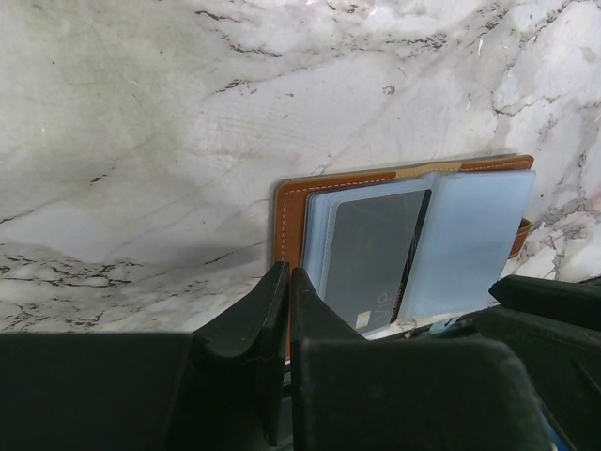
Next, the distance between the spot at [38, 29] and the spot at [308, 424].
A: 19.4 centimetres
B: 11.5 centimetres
B
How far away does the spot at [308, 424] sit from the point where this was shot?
2.9 centimetres.
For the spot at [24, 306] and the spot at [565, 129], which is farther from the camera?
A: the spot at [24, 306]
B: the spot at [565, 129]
B
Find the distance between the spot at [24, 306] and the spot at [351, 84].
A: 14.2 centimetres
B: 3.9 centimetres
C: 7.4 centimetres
A
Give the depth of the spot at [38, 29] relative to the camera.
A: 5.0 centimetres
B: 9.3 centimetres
B
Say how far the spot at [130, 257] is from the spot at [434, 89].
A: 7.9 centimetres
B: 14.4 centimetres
B
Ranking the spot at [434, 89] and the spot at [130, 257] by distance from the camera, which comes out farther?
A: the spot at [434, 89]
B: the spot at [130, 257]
A
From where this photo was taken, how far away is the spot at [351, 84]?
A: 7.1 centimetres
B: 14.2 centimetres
B
